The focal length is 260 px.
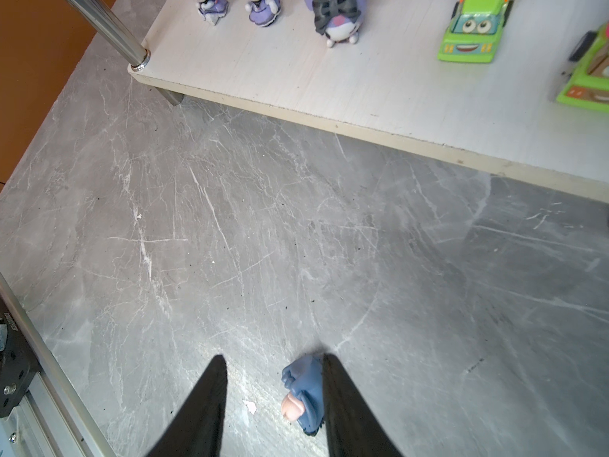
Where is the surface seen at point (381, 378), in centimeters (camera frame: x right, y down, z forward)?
(5.6, 10.4, 20.1)

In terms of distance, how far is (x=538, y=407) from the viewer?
0.178 metres

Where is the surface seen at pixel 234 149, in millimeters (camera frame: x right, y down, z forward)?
(-85, -89, 297)

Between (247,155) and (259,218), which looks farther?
(247,155)

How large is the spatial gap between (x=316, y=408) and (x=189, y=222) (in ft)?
0.710

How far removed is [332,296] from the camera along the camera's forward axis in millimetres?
225

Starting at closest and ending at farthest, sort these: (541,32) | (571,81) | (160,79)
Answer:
(571,81) → (541,32) → (160,79)

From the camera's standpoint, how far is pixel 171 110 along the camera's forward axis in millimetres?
350

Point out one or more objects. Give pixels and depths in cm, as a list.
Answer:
- grey donkey (302,391): 18.6 cm

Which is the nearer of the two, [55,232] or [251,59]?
[251,59]

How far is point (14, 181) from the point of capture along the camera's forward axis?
433 mm

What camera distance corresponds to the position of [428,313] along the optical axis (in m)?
0.205

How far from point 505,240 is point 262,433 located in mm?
234

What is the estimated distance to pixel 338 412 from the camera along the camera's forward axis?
2.96 inches

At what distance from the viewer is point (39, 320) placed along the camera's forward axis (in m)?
0.318

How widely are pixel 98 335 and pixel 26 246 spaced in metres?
0.244

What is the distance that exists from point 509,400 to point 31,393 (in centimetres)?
49.8

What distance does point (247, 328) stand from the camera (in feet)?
0.778
